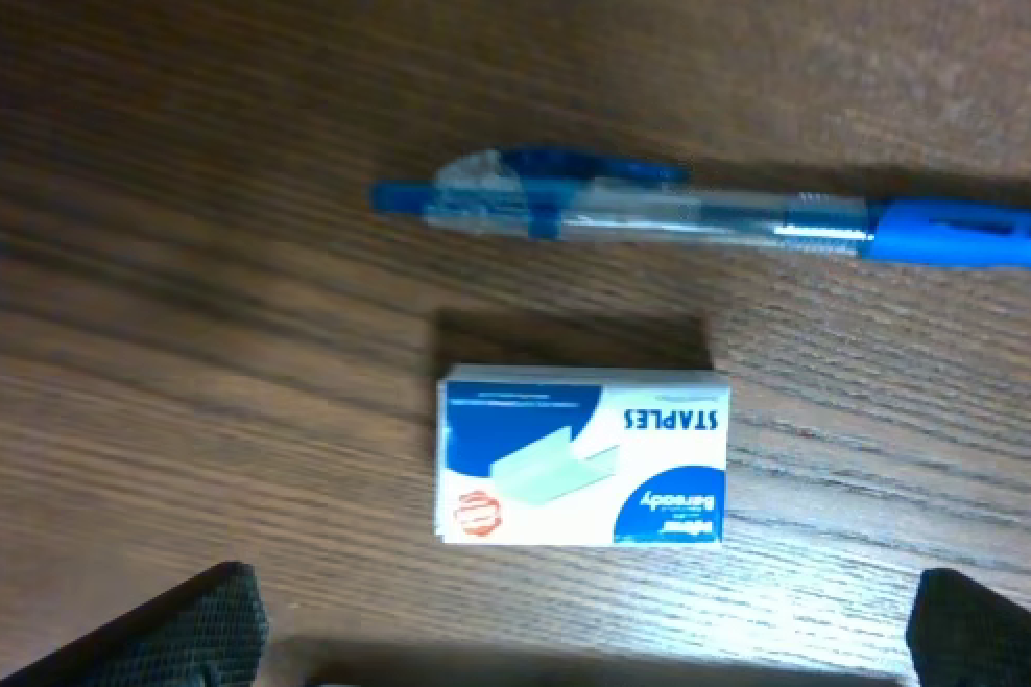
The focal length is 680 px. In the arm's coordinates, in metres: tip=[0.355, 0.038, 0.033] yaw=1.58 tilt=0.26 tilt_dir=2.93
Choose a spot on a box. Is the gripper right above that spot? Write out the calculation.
Box: pixel (579, 447)
Where the gripper would land: (579, 512)
Offset right in the image: about -0.001 m
Offset up in the image: about 0.012 m
Image right, in the arm's axes = (cos(yaw), sin(yaw)) = (cos(1.58), sin(1.58)) = (-0.009, 1.000)
Image up, in the arm's axes = (-sin(yaw), cos(yaw)) = (-1.000, -0.009)
Move = offset right * image right + offset up * image up = -0.001 * (-0.009, 1.000) + 0.012 * (-1.000, -0.009) = (-0.012, -0.001) m
New position = tip + move = (0.355, 0.038) + (-0.012, -0.001) = (0.343, 0.037) m
Length of the move = sqrt((-0.012)^2 + (-0.001)^2) = 0.012 m
Lined up (within 0.02 m)? 0.012 < 0.02, so yes
